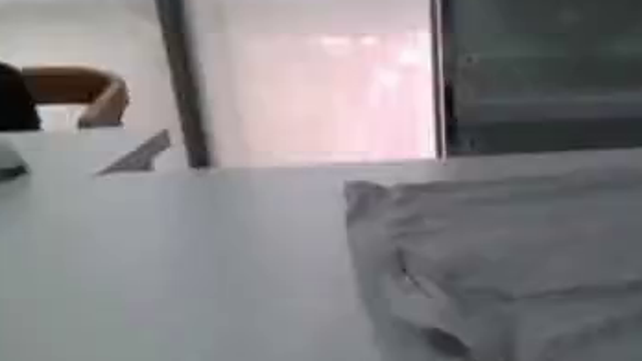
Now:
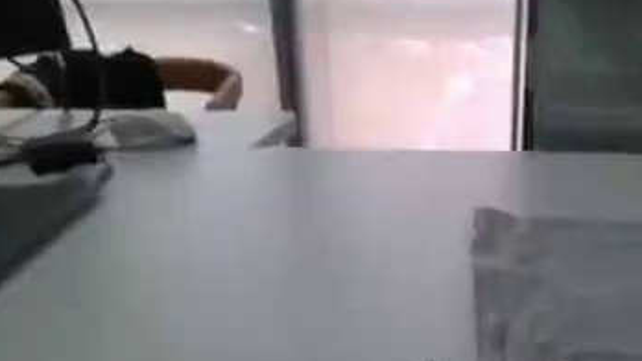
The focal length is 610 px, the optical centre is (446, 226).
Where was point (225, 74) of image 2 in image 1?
[105, 83]
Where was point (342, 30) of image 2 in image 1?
[242, 30]
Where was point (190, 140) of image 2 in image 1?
[19, 172]
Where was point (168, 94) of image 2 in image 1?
[40, 109]
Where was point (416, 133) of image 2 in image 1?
[333, 136]
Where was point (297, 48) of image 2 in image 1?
[192, 51]
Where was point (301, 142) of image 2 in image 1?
[206, 155]
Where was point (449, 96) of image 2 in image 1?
[366, 94]
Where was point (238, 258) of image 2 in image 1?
[25, 356]
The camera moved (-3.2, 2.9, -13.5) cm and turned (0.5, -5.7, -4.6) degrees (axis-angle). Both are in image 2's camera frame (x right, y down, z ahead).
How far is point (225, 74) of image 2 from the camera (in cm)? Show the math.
Match in image 1: (105, 83)
Lens distortion: small
Without the rotation = (105, 83) rotated by (-0.5, 5.7, 4.6) degrees = (193, 72)
Shift in x = 193 - 225 = -32 px
Pixels from centre = 193 - 446 = -253 px
Depth = (focal length * move right - pixels from centre * move ahead) / shift = (610 * (-3.2) - (-253) * (-13.5)) / (-32) = (-1952 - 3415.5) / (-32) = -5367.5 / (-32) = 167.7 cm
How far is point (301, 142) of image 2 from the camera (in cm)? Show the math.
Match in image 1: (206, 155)
Lens distortion: small
Without the rotation = (206, 155) rotated by (-0.5, 5.7, 4.6) degrees = (280, 147)
Shift in x = 280 - 301 = -21 px
Pixels from centre = 280 - 446 = -166 px
Depth = (focal length * move right - pixels from centre * move ahead) / shift = (610 * (-3.2) - (-166) * (-13.5)) / (-21) = (-1952 - 2241) / (-21) = -4193 / (-21) = 199.7 cm
